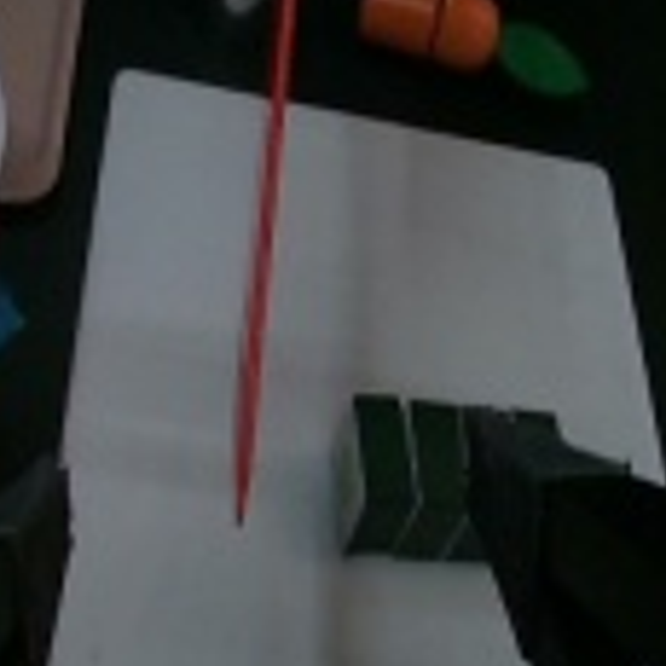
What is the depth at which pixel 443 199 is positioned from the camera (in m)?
0.455

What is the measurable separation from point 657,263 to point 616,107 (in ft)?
0.264

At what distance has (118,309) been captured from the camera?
15.00 inches

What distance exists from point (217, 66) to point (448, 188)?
127 millimetres

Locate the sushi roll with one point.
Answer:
(466,471)

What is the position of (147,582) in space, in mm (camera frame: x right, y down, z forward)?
(-71, 71, 334)

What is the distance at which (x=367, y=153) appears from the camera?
45.7cm

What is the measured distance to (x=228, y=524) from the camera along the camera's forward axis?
1.157ft

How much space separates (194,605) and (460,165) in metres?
0.226

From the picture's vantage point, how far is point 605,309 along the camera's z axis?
448mm

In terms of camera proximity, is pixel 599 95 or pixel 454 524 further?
pixel 599 95

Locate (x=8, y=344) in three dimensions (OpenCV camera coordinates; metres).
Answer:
(-0.136, 0.004, 0.363)

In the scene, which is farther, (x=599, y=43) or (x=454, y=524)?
(x=599, y=43)

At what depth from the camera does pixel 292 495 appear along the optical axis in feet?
1.198

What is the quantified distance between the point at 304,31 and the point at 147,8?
0.278 ft

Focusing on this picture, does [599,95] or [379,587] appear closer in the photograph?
[379,587]

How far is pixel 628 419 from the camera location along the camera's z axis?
0.424 metres

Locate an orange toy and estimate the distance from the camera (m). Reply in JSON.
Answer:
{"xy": [437, 8], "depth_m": 0.474}

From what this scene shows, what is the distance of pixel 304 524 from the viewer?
0.361 m
